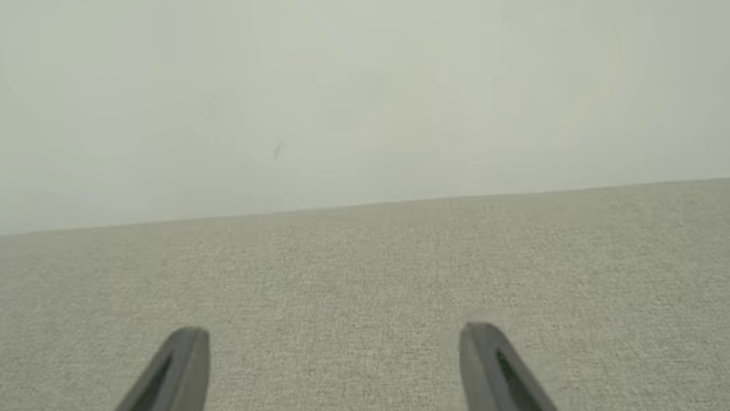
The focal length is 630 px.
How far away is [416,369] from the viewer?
0.29 meters

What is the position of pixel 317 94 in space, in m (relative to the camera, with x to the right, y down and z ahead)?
(-0.048, -0.110, 0.670)

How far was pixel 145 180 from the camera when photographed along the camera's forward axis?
28.11 inches

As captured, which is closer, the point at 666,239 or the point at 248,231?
the point at 666,239

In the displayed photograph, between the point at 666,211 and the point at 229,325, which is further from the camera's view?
the point at 666,211

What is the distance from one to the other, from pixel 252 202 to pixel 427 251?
1.155 ft

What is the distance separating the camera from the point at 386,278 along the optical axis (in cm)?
37.6

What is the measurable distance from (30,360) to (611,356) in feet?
1.00

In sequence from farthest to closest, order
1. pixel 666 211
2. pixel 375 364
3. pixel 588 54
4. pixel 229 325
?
pixel 588 54, pixel 666 211, pixel 229 325, pixel 375 364

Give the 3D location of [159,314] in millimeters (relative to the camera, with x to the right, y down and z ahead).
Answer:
(-121, 63, 362)

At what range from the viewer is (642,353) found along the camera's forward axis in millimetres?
292

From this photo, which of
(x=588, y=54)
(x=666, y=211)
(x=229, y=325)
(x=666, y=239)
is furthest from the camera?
(x=588, y=54)

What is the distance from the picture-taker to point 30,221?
0.74m

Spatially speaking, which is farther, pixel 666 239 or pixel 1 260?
pixel 1 260

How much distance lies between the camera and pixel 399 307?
1.129 feet

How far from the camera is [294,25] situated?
25.44 inches

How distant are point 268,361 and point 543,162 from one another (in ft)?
1.50

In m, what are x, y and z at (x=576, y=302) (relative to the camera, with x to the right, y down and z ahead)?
(0.115, 0.052, 0.335)

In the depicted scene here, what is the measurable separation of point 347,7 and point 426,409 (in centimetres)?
46.3

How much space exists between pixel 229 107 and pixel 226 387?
0.43 meters

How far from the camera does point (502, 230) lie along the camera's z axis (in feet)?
1.42

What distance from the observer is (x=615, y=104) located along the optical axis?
656 mm
